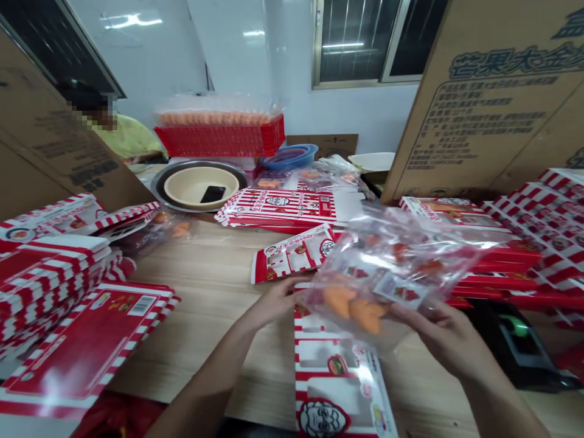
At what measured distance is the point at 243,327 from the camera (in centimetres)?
26.8

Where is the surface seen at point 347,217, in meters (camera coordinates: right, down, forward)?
(0.173, -0.007, 0.600)

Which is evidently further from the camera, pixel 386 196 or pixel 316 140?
pixel 316 140

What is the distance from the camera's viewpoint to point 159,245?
59.1 centimetres

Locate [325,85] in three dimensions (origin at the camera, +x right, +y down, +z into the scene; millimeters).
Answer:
(275, -1461, 1562)

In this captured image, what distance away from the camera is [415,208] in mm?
378

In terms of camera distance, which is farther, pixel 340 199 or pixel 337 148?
pixel 337 148

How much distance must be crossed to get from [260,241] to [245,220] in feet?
0.333

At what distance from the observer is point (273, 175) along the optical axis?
0.874 m

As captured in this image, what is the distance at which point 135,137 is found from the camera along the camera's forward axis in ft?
3.934

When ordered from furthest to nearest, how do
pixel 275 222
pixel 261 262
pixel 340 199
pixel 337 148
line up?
pixel 337 148 → pixel 340 199 → pixel 275 222 → pixel 261 262

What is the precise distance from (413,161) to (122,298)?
655mm

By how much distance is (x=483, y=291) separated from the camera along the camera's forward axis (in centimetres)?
32.2

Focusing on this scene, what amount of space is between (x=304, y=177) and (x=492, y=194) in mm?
555

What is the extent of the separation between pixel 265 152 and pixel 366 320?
748mm

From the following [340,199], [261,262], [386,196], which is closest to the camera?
[386,196]

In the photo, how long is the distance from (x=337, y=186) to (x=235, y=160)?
1.537ft

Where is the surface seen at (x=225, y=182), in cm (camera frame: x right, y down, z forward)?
(-28.3, -20.8, 81.6)

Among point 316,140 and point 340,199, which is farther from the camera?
point 316,140

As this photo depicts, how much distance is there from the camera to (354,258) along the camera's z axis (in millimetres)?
244

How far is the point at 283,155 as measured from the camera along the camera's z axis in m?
1.042

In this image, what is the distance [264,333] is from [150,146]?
1.685m

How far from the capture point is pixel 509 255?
0.887 feet
